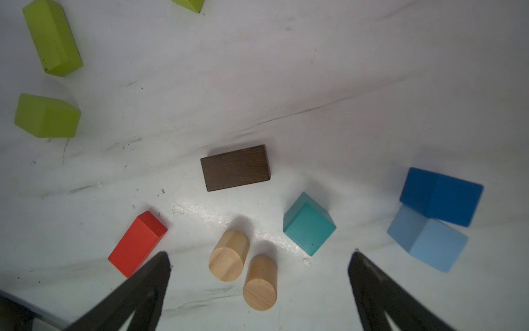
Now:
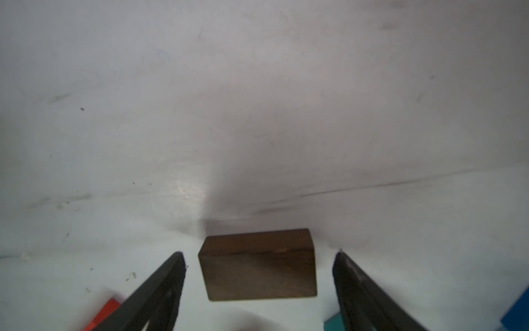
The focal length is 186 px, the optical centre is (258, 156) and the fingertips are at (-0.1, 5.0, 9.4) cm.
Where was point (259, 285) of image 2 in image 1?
[235, 175]
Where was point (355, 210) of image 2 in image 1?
[290, 129]
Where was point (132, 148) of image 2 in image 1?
[166, 107]
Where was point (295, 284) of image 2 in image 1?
[256, 171]
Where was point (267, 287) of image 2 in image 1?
[240, 175]
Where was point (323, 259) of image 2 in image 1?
[275, 166]
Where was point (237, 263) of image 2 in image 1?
[222, 161]
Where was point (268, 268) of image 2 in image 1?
[239, 162]
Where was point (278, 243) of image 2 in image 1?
[245, 149]
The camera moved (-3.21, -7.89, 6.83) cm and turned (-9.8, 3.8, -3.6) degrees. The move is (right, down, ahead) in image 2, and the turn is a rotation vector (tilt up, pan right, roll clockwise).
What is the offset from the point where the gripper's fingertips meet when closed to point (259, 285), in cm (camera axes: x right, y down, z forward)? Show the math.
In image 1: (235, 175)
Lens distortion: small
Corrected for the turn = (235, 175) rotated by (9.8, -3.8, 3.6) degrees = (222, 141)
Shift in y = 141 - 285 = -144 px
Pixels from centre = 141 - 156 = -15 px
Depth = (focal length · move down - pixels from centre · move ahead) / shift = (186 · (-7.89) - (-15) · 6.83) / (-144) = (-1467.54 - (-102.45)) / (-144) = -1365.09 / (-144) = 9.5 cm
Right of the camera ≈ 0.0 cm
Down from the camera ≈ 6.2 cm
Offset = (right, down, depth) - fingertips = (0.0, 6.2, 9.5) - (-0.1, 5.0, 9.4) = (0.1, 1.2, 0.1) cm
Would closing now pinch that exact spot? maybe
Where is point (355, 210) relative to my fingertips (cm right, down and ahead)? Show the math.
In image 1: (290, 129)
Lens distortion: small
Corrected for the turn = (290, 129) rotated by (9.8, -3.8, 3.6) degrees = (281, 98)
Shift in y = 98 - 210 = -112 px
Pixels from centre = 98 - 156 = -58 px
Depth = (focal length · move down - pixels from centre · move ahead) / shift = (186 · (-7.89) - (-58) · 6.83) / (-112) = (-1467.54 - (-396.14)) / (-112) = -1071.4 / (-112) = 9.6 cm
Right of the camera ≈ 5.0 cm
Down from the camera ≈ 2.6 cm
Offset = (right, down, depth) - fingertips = (5.0, 2.6, 9.6) - (-0.1, 5.0, 9.4) = (5.1, -2.4, 0.2) cm
Would closing now pinch that exact spot? no
